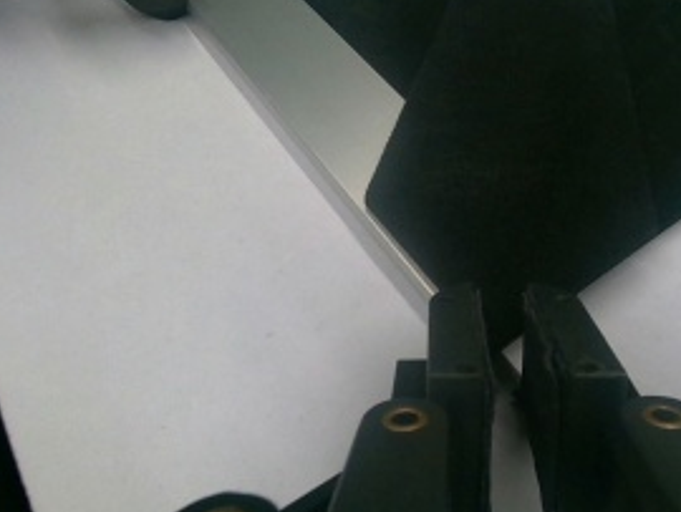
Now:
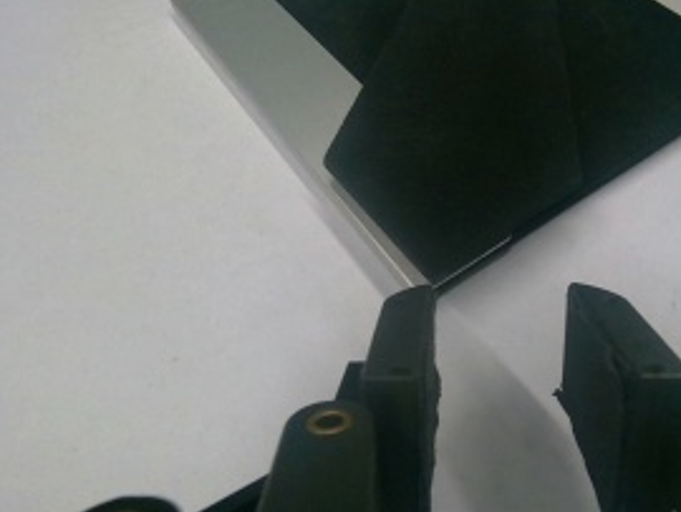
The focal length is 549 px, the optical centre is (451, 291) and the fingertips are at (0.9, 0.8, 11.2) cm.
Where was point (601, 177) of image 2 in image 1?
[674, 216]
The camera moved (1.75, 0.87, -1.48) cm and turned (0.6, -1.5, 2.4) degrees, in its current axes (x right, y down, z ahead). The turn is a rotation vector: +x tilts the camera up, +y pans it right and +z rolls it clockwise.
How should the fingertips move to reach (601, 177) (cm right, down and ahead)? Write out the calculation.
In image 1: (674, 216)
Lens distortion: small
With the camera's turn undone = (674, 216) rotated by (-0.6, 1.5, -2.4) degrees = (687, 211)
Shift in x = 687 − 601 = 86 px
Pixels from centre = 687 − 451 = 236 px
Depth = (focal length × move right − pixels from centre × move ahead) ÷ shift = (549 × 1.75 − 236 × (-1.48)) ÷ 86 = (960.75 − (-349.28)) ÷ 86 = 1310.03 ÷ 86 = 15.2 cm
Right of the camera = (x − centre x) × depth ÷ focal length = (601 − 451) × 15.2 ÷ 549 = 4.2 cm
Down from the camera = (y − centre y) × depth ÷ focal length = (177 − 291) × 15.2 ÷ 549 = -3.2 cm
Offset = (right, down, depth) − fingertips = (4.2, -3.2, 15.2) − (0.9, 0.8, 11.2) = (3.3, -4.0, 4.0) cm
Between the fingers? no
